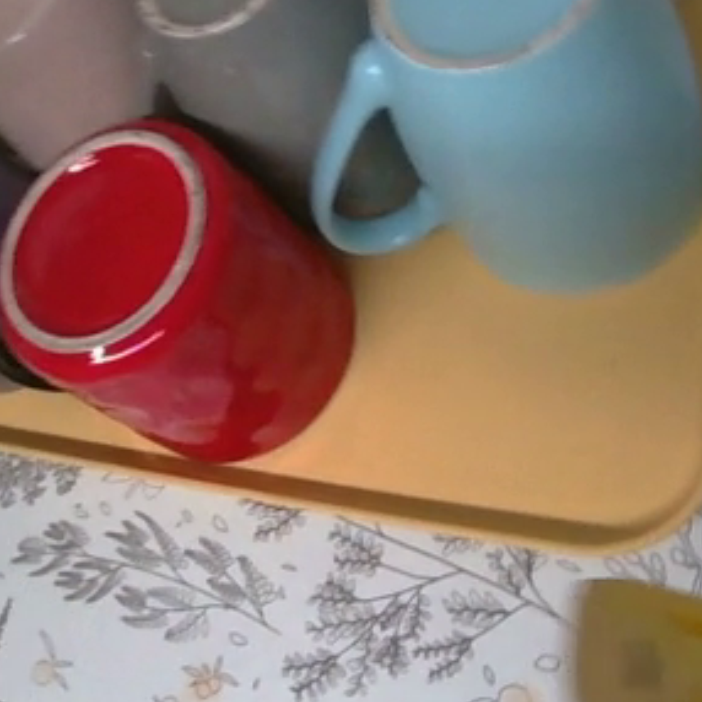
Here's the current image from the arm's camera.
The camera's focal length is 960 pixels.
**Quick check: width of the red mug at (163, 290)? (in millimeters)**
Around 77 millimeters, I'd say.

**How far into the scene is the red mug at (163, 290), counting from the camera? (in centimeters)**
Looks like 25.4 centimeters.

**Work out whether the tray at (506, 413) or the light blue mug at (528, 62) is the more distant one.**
That's the tray.

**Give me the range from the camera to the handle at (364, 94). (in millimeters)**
I'd estimate 260 millimeters.

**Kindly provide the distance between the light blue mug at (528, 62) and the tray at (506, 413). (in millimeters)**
Approximately 112 millimeters.

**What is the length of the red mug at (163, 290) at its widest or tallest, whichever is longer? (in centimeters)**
Probably 11.4 centimeters.

